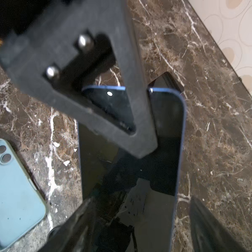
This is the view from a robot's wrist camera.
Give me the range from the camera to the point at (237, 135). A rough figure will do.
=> ~33 cm
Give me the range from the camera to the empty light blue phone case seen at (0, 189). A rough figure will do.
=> ~25 cm
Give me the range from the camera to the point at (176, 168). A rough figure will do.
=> ~9 cm
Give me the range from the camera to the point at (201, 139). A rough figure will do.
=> ~32 cm
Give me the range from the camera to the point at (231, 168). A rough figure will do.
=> ~30 cm
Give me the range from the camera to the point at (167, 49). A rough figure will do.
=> ~41 cm
